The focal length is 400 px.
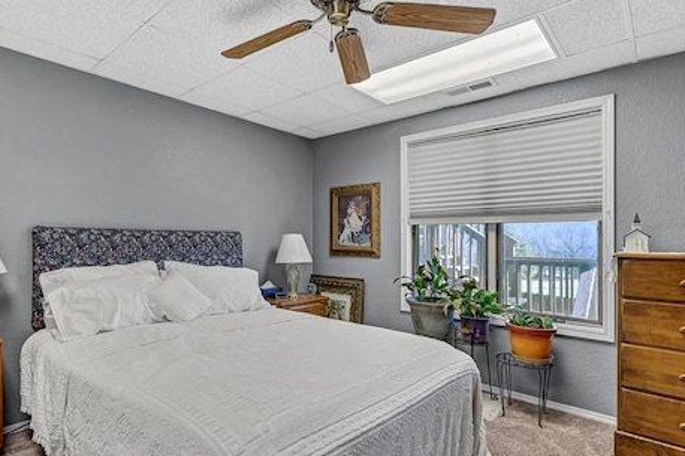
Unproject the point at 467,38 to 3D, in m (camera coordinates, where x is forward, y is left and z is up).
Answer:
(2.62, -0.75, 1.17)

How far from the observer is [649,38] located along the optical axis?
2.66 m

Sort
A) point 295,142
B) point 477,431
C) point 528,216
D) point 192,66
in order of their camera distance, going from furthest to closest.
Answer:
point 295,142 > point 528,216 > point 192,66 > point 477,431

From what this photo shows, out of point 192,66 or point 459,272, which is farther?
point 459,272

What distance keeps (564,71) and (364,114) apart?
1.66m

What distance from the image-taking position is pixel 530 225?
3.58m

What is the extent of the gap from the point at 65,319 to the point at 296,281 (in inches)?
91.6

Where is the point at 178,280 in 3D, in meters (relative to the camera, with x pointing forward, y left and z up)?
(2.85, 1.21, -0.39)

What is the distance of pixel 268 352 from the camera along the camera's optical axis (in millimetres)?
2076

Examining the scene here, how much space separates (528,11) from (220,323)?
2616mm

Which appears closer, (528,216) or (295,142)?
(528,216)

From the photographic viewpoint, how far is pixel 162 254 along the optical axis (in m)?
3.28

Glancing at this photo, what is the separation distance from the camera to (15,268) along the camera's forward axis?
2536 mm

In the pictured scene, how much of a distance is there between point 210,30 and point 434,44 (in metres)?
1.40

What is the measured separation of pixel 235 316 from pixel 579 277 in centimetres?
271

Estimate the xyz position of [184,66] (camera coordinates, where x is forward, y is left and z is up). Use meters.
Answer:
(2.85, 1.14, 1.15)

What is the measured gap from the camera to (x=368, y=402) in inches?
60.4

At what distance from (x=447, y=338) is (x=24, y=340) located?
3259 mm

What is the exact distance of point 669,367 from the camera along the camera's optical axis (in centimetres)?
241

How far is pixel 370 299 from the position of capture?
4.42 meters

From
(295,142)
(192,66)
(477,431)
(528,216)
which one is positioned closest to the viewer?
(477,431)

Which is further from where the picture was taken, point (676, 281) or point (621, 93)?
point (621, 93)

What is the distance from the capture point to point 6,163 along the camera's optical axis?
2526 mm
